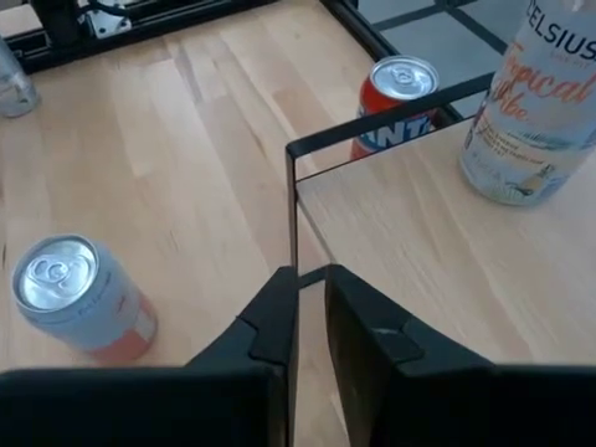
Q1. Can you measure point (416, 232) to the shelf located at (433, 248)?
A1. 1.3 cm

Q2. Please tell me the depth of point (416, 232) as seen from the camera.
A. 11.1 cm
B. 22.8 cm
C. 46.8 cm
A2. B.

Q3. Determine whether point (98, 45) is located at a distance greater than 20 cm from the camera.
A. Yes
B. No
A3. A.

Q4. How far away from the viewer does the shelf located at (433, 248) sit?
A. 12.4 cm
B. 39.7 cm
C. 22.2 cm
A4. C.

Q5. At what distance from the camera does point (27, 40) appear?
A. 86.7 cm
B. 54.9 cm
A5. B.

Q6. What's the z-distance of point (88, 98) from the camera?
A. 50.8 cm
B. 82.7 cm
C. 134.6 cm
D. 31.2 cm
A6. A.

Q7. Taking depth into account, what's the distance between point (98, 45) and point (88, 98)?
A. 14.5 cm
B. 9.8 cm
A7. B.

